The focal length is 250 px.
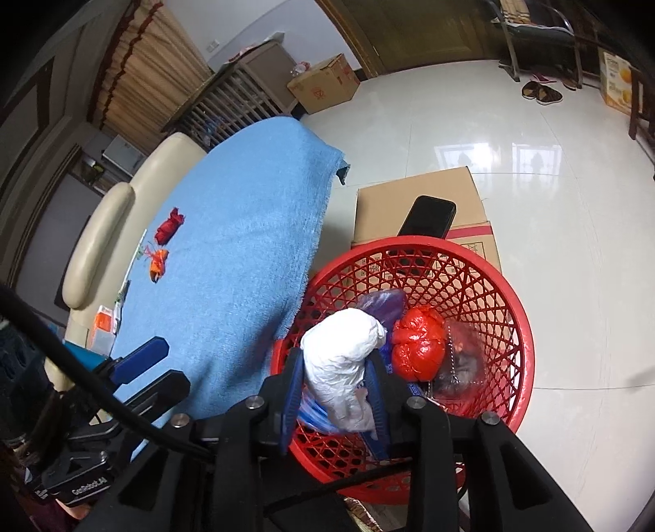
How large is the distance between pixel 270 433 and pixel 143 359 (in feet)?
0.519

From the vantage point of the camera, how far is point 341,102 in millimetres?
1721

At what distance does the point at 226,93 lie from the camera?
5.038 ft

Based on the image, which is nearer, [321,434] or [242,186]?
[321,434]

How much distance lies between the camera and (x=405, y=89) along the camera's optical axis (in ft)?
4.645

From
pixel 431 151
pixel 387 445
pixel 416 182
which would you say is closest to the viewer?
pixel 387 445

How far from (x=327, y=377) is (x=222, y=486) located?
0.068 meters

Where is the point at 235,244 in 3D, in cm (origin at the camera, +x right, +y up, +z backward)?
(-12.0, 5.5, -29.7)

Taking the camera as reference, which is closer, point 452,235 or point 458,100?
point 452,235

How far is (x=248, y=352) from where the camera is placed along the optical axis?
0.748 ft

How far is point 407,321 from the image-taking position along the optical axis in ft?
0.818

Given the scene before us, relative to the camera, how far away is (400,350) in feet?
0.776

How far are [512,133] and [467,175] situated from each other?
0.989 meters

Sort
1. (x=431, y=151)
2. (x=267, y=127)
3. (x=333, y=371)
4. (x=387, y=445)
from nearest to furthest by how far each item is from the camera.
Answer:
(x=387, y=445), (x=333, y=371), (x=267, y=127), (x=431, y=151)

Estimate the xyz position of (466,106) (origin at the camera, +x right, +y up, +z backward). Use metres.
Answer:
(0.804, 1.085, -1.047)

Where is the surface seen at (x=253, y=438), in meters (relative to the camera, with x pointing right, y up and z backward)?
(-0.024, -0.046, -0.064)

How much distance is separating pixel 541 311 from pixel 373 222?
0.588 m

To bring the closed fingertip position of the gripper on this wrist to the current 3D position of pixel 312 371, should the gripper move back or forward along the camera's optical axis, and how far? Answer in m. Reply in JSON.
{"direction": "back", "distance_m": 0.022}

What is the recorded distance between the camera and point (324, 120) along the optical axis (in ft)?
5.679

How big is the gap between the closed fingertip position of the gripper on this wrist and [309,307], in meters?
0.139

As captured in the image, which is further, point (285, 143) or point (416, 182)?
point (416, 182)

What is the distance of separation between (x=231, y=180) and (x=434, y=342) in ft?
1.401

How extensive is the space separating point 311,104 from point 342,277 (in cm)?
221.1

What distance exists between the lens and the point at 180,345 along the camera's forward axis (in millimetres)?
280

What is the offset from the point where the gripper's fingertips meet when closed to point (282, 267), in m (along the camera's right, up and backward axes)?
(-0.049, 0.056, -0.113)

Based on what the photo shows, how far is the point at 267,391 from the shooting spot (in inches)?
3.44

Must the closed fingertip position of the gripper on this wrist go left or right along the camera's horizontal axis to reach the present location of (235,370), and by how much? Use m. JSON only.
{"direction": "left", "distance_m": 0.094}
